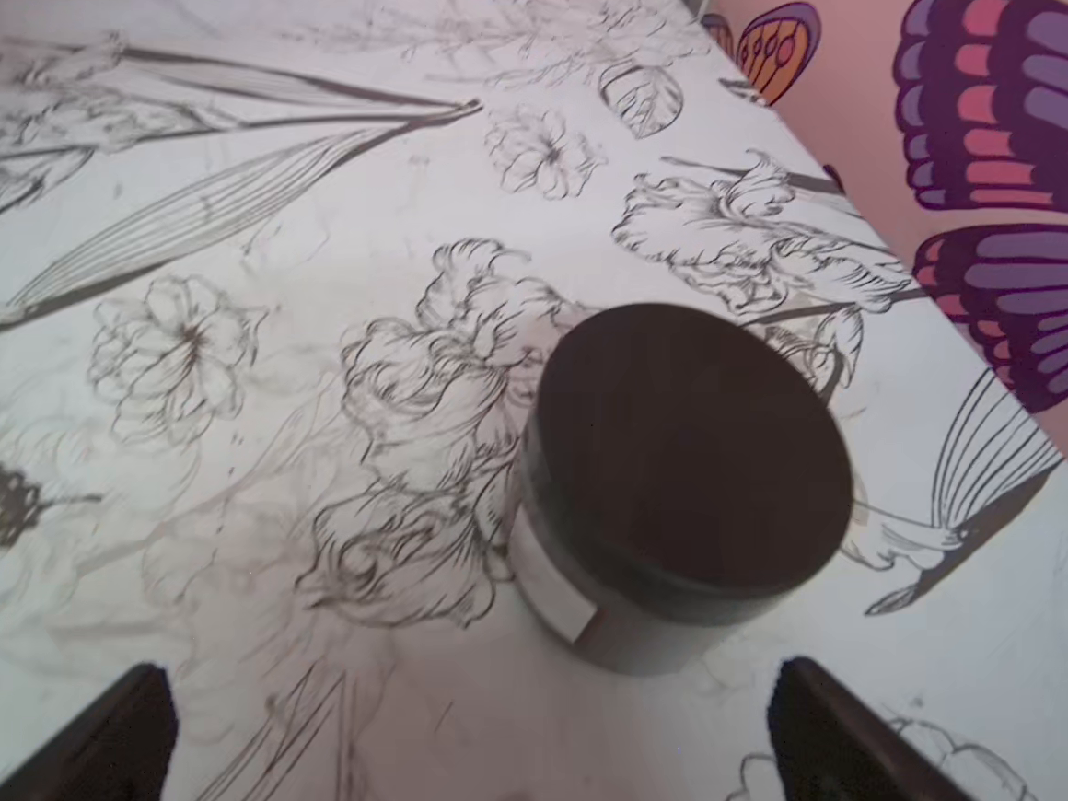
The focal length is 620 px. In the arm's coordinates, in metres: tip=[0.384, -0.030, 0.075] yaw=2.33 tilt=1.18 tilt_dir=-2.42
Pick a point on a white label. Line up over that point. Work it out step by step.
White label: at (555, 586)
Where the gripper would land: (445, 778)
Error right in the image ~ 0.023 m
Error up in the image ~ 0.032 m
Image right, in the arm's axes = (cos(yaw), sin(yaw)) = (cos(2.33), sin(2.33)) = (-0.688, 0.725)
Image up, in the arm's axes = (-sin(yaw), cos(yaw)) = (-0.725, -0.688)
Move = error right * image right + error up * image up = 0.023 * (-0.688, 0.725) + 0.032 * (-0.725, -0.688) = (-0.039, -0.005) m
Target = tip + move = (0.384, -0.030) + (-0.039, -0.005) = (0.345, -0.035) m
Distance to move = sqrt((-0.039)**2 + (-0.005)**2) = 0.039 m
Already lined up (within 0.02 m)? 0.039 >= 0.02, so no
